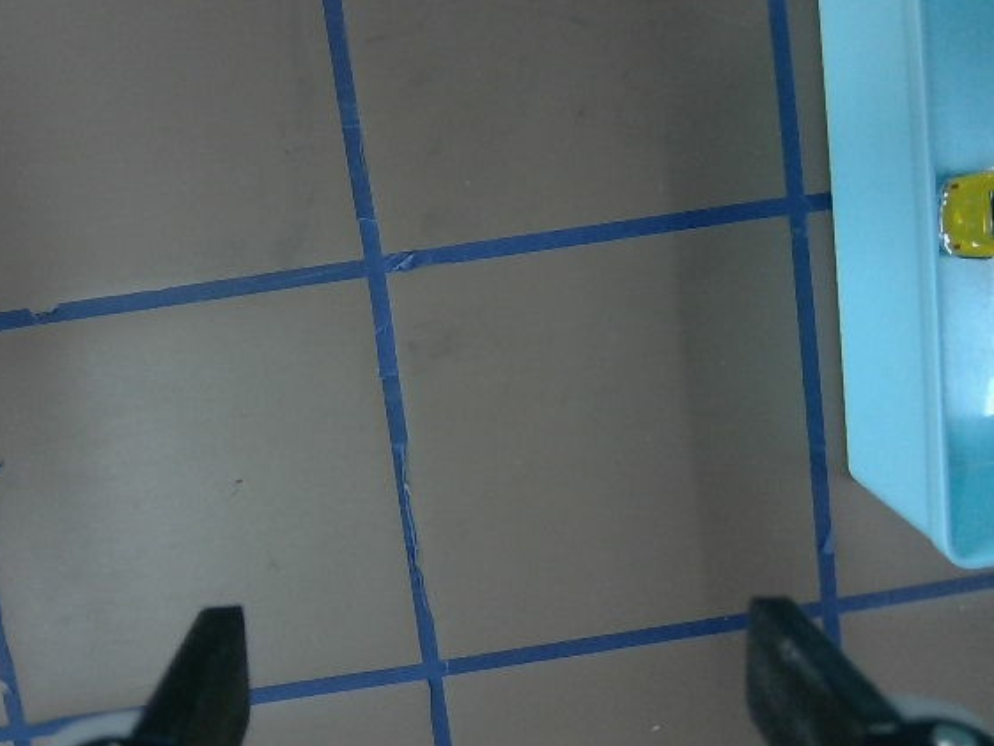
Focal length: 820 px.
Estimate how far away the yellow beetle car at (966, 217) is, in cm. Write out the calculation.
Actual size ~ 4.4 cm
Opposite edges: (966, 174), (966, 257)
Size in pixels = 257 - 174 = 83 px
Distance = focal length * actual size / size in pixels = 820 * 4.4 / 83 = 43.5 cm
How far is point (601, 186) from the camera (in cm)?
45.4
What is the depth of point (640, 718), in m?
0.494
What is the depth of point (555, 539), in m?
0.479
